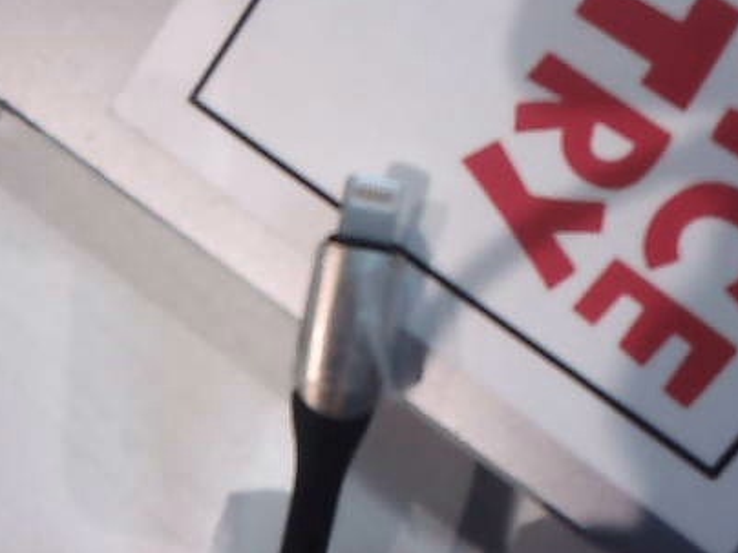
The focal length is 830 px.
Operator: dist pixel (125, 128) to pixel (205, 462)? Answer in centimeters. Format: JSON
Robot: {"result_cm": 5.0}
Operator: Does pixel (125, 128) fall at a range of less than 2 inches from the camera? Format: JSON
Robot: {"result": false}
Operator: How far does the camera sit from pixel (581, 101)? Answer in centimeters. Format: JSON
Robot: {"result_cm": 9.4}
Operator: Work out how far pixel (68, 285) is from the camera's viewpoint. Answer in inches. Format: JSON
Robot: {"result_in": 5.1}
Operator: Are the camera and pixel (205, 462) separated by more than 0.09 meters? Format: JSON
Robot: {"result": true}
